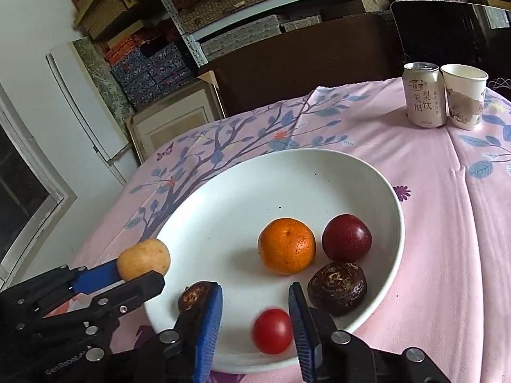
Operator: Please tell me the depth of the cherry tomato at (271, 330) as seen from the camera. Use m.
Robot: 0.151 m
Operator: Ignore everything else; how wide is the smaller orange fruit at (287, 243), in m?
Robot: 0.045 m
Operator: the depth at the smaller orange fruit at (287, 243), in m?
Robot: 0.190 m
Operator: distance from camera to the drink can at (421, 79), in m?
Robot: 0.237 m
